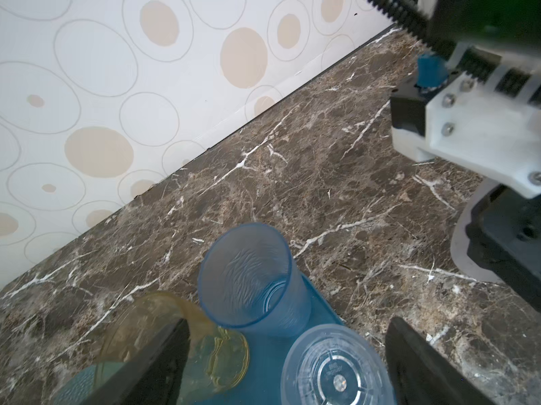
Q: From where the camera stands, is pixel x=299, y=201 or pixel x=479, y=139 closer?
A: Pixel x=479, y=139.
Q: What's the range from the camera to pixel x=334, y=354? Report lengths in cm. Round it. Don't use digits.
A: Twenty-five centimetres.
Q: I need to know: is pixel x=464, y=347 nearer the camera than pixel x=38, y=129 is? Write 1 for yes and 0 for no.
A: 1
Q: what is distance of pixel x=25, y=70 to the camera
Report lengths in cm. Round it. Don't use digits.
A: Thirty-six centimetres.
